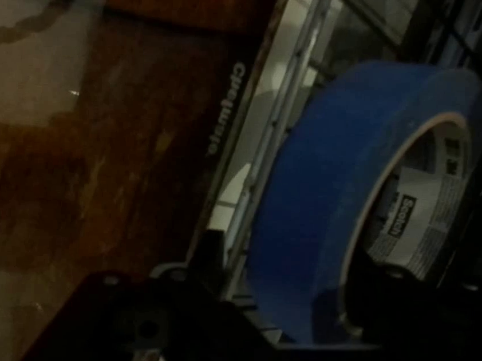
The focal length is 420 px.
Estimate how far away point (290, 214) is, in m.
0.130
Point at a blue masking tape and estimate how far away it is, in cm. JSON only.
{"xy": [366, 119], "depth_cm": 12.4}
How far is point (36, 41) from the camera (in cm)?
14.2
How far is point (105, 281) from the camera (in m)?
0.119
